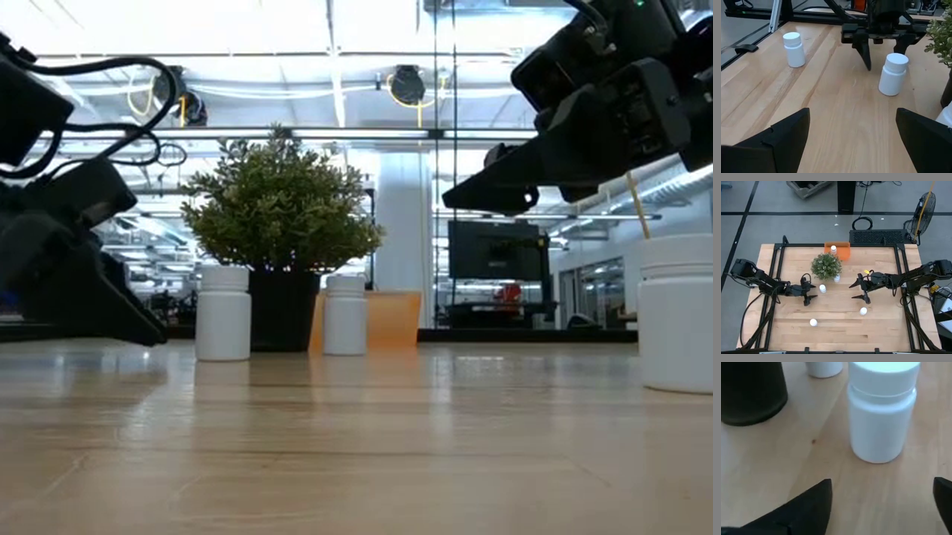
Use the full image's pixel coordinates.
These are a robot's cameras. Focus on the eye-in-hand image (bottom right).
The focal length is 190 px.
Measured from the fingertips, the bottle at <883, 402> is 46 mm away.
